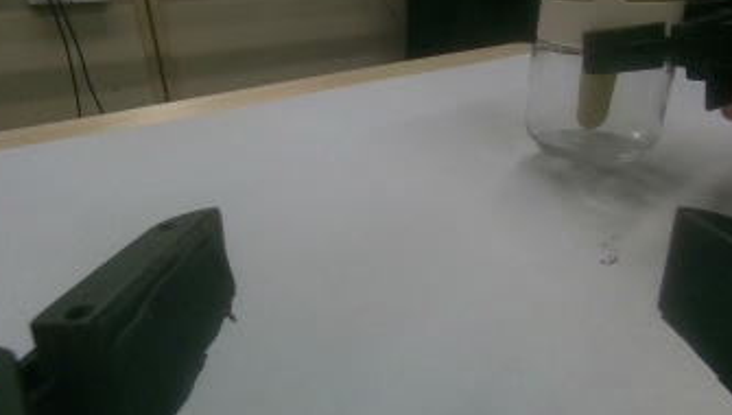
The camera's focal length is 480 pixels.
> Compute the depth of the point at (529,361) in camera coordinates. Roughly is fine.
19 centimetres
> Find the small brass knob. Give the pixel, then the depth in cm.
Small brass knob not found
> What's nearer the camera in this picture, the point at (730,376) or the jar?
The point at (730,376)
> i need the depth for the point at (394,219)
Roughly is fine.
28 centimetres
